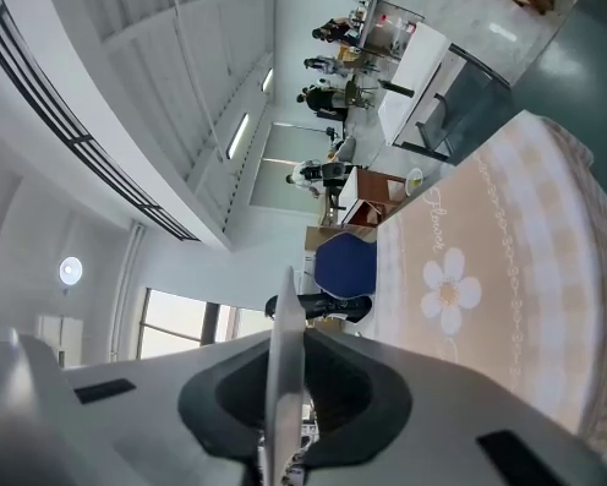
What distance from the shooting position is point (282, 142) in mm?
4942

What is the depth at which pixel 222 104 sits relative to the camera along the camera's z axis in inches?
104.50

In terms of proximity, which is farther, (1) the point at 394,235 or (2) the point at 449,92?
(2) the point at 449,92

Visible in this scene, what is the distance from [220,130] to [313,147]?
10.059 ft

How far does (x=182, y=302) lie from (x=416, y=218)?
4621 mm

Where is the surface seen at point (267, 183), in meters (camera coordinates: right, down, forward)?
(-0.925, -1.529, 4.542)

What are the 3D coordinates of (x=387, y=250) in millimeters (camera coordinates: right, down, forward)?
(295, 27, 619)

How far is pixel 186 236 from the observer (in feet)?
12.174

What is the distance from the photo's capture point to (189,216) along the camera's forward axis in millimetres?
2284

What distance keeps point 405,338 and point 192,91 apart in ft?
10.210

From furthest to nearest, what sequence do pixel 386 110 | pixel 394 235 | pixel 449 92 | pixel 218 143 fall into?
pixel 218 143
pixel 386 110
pixel 449 92
pixel 394 235

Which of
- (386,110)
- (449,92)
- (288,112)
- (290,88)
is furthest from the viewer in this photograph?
(288,112)

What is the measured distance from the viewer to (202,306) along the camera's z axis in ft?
12.123

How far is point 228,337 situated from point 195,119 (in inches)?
160.01

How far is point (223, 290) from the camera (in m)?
3.665

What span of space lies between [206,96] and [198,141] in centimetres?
71.1

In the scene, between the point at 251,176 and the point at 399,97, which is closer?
the point at 399,97

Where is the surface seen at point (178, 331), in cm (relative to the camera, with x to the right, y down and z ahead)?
(-276.6, 197.2, 344.5)

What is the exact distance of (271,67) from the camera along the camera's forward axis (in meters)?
3.719

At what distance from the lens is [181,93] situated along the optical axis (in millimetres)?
1598

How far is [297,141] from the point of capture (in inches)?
197.87

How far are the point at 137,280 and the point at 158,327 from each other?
1172mm
